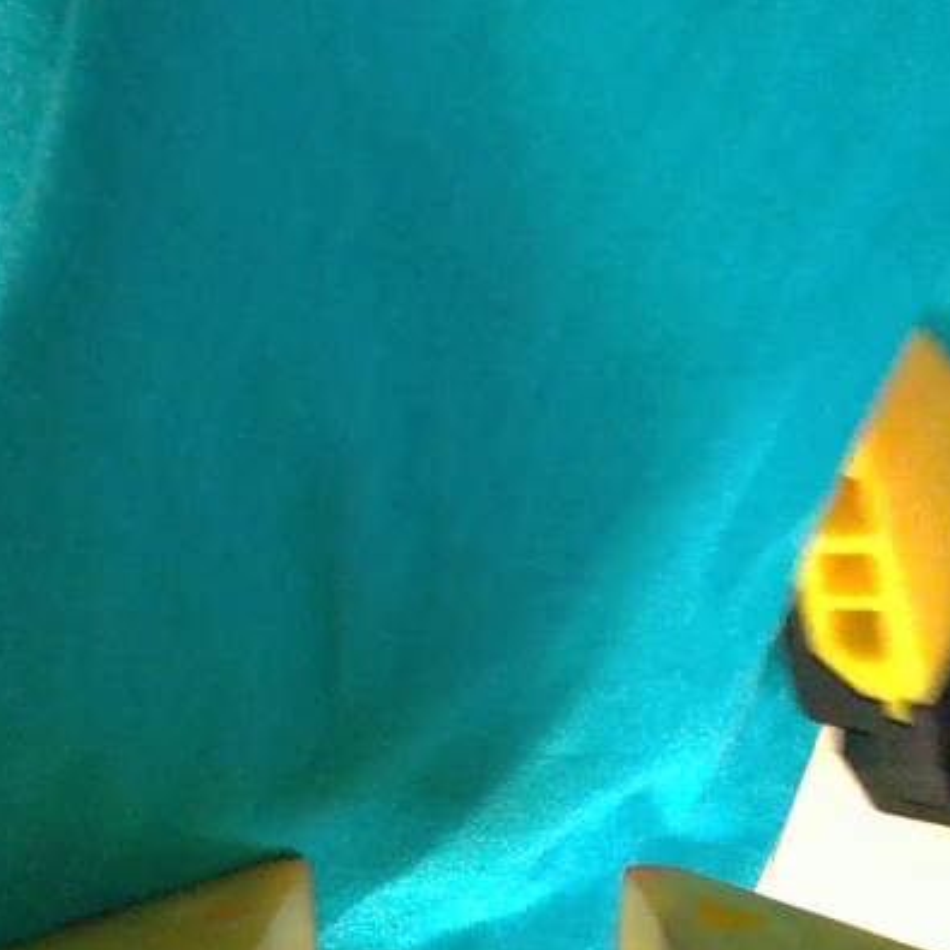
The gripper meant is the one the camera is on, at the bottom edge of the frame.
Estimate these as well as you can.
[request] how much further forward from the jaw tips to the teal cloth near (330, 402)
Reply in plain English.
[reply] Moving straight along its axis, the tool tip reaches the level of the teal cloth near (330, 402) after 1.4 cm.
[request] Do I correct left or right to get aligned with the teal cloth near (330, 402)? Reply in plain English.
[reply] The side of the gripper that the teal cloth near (330, 402) is on is the left.
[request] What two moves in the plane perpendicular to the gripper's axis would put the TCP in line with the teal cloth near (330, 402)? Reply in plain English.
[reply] In gripper coordinates, pointing the fingers straight at the teal cloth near (330, 402) calls for a shift of 1.2 cm to the left and 4.8 cm up.
